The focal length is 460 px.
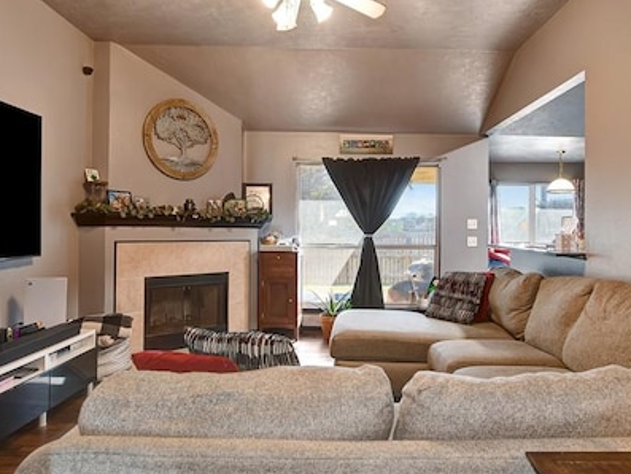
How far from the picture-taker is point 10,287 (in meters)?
3.28

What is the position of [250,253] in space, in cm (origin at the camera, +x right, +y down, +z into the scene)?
(-71, 18, 504)

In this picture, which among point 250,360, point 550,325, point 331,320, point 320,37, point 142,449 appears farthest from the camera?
point 331,320

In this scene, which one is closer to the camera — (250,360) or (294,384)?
(294,384)

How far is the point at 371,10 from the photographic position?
2.53 meters

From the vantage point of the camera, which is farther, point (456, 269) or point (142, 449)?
point (456, 269)

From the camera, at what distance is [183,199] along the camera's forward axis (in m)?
4.76

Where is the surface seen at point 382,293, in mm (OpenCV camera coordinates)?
(795, 661, 5371)

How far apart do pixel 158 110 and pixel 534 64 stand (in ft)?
11.3

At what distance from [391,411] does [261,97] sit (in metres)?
4.19

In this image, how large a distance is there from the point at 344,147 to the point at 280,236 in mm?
1327

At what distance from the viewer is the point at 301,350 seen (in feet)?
15.4

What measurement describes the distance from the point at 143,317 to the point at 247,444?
11.2 ft

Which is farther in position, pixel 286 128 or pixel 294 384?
pixel 286 128

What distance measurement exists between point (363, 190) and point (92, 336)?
322 cm

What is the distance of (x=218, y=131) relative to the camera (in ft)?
16.4

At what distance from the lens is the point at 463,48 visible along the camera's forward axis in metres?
4.04

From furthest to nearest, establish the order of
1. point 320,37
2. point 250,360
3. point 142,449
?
point 320,37 > point 250,360 > point 142,449

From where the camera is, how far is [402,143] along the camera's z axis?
17.9ft

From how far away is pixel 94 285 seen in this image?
157 inches

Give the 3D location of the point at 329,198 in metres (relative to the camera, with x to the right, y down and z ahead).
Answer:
(0.19, -0.49, 5.67)

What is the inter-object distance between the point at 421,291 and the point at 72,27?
14.8ft

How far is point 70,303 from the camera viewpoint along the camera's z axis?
13.2ft
